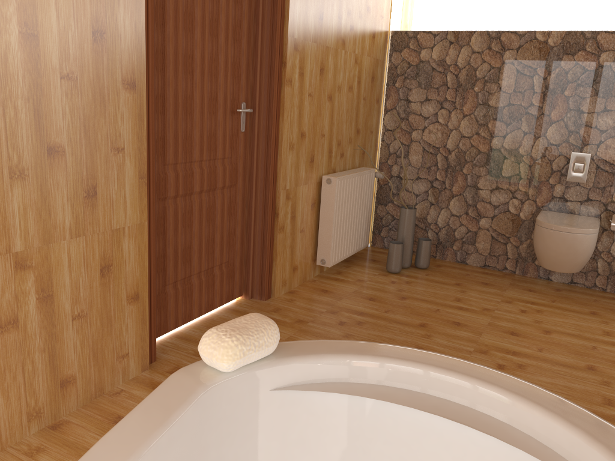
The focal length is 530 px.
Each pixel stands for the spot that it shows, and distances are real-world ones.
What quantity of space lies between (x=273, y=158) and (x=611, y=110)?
2.25 meters

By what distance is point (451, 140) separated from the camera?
3.99 m

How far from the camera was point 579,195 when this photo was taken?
3.64m

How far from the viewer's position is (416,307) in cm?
319

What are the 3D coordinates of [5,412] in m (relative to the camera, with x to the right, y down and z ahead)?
(-0.98, 0.59, 1.73)

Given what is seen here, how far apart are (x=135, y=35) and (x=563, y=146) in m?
2.92

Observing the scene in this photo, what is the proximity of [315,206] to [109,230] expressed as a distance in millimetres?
1679

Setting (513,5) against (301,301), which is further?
(513,5)

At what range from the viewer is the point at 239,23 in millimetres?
2707

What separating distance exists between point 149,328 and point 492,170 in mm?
2713

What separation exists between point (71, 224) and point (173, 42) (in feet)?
3.16

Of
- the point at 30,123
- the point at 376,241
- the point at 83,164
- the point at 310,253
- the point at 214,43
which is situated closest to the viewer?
the point at 30,123

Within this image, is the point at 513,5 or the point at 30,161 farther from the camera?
the point at 513,5

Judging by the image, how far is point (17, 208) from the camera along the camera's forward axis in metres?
1.65

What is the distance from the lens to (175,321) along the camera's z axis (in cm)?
265

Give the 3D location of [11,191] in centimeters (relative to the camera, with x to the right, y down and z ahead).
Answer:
(-90, -12, 162)

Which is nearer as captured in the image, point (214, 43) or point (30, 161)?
point (30, 161)

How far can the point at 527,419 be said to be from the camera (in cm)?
92

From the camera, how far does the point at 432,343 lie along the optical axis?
273 centimetres

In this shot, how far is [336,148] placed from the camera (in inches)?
142

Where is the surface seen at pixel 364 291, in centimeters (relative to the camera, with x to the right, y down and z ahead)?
(36, 39, 341)

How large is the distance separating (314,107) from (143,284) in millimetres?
1586

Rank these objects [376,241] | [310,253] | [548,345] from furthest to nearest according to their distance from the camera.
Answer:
1. [376,241]
2. [310,253]
3. [548,345]
